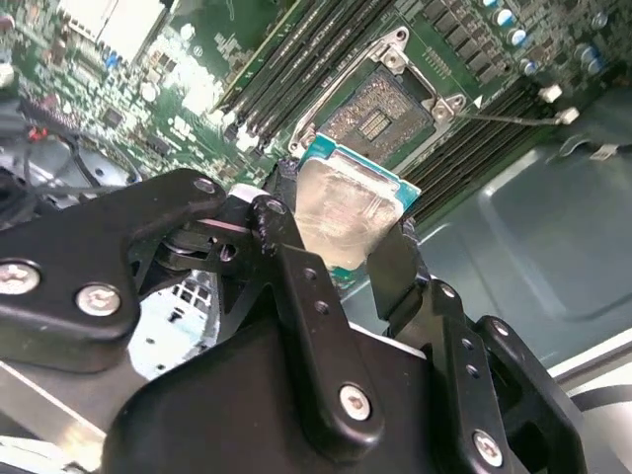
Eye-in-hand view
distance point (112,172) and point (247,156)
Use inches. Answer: 4.2
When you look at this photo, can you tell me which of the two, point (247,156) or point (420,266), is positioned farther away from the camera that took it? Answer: point (247,156)
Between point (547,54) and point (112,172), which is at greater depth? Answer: point (112,172)
